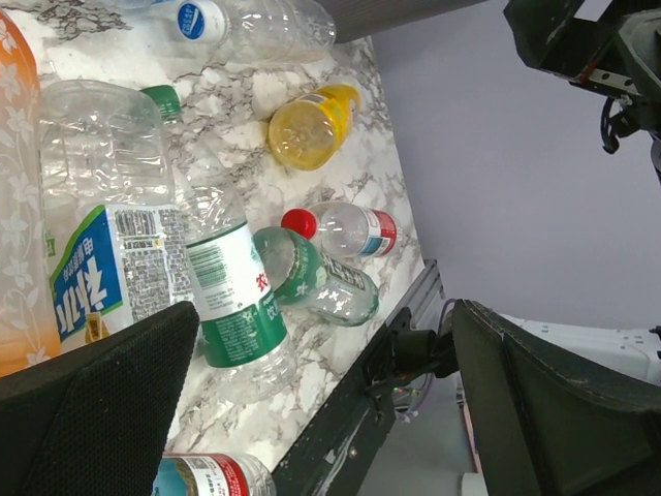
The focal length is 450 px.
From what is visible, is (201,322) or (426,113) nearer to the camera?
(201,322)

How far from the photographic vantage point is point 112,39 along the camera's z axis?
0.32 metres

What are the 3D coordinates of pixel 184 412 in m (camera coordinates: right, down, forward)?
(-0.104, 0.118, 0.321)

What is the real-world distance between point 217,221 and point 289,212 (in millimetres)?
141

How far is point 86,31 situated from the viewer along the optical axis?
29.9 centimetres

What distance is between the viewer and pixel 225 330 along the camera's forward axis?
0.31 m

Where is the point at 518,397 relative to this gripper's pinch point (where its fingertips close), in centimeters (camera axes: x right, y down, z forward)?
(4.3, 1.2, -5.5)

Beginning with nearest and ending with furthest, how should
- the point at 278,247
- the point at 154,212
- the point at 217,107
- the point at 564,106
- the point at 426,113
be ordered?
the point at 154,212, the point at 278,247, the point at 217,107, the point at 564,106, the point at 426,113

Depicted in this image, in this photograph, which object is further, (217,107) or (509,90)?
(509,90)

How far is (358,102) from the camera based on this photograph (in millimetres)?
557

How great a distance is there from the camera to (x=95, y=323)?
0.732ft

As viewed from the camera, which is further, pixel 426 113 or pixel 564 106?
pixel 426 113

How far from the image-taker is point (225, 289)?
0.30 m

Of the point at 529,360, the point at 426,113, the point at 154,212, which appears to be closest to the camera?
the point at 529,360

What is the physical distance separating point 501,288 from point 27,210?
0.83 metres

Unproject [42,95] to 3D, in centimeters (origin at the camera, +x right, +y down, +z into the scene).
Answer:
(-13.8, -7.3, 21.9)

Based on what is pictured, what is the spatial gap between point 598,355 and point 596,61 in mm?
327

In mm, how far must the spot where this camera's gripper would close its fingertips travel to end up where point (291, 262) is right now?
215

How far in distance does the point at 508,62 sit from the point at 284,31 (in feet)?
1.61

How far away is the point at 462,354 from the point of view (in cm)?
13.9

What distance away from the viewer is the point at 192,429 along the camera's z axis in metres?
0.33

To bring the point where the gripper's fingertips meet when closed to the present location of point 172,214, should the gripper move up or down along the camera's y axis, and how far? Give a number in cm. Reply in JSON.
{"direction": "up", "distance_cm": 3.9}

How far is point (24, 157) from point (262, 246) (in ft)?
0.66

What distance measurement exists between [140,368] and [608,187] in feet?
2.73

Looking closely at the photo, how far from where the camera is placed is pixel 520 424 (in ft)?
0.31

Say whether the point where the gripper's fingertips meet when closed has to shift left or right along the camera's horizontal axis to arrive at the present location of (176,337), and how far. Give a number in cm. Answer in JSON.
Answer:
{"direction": "left", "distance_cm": 4.3}

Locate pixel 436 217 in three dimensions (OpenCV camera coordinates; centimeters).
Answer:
(21.1, -6.0, 88.6)
